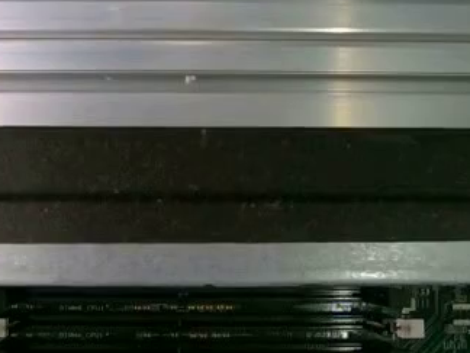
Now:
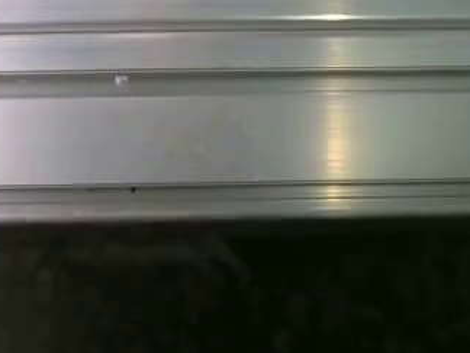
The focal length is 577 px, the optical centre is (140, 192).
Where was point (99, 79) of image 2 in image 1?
[168, 77]
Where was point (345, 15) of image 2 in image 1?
[373, 28]
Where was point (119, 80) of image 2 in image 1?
[188, 79]
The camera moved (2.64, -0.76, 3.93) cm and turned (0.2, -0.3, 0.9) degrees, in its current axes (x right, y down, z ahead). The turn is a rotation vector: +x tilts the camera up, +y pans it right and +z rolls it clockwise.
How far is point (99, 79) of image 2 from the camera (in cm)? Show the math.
Same point in image 1: (168, 77)
Lens distortion: small
Without the rotation = (168, 77) rotated by (-0.2, 0.3, -0.9) degrees = (169, 79)
Disparity in x = 169 − 99 = 70 px
Pixels from centre = 169 − 140 = 29 px
Depth = (focal length × move right − pixels from centre × move ahead) / disparity = (577 × 2.64 − 29 × 3.93) / 70 = (1523.28 − 113.97) / 70 = 1409.31 / 70 = 20.1 cm
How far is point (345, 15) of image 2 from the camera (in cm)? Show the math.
Same point in image 1: (373, 28)
Lens distortion: small
Without the rotation = (373, 28) rotated by (-0.2, 0.3, -0.9) degrees = (374, 26)
Disparity in x = 374 − 345 = 29 px
Pixels from centre = 374 − 140 = 234 px
Depth = (focal length × move right − pixels from centre × move ahead) / disparity = (577 × 2.64 − 234 × 3.93) / 29 = (1523.28 − 919.62) / 29 = 603.66 / 29 = 20.8 cm
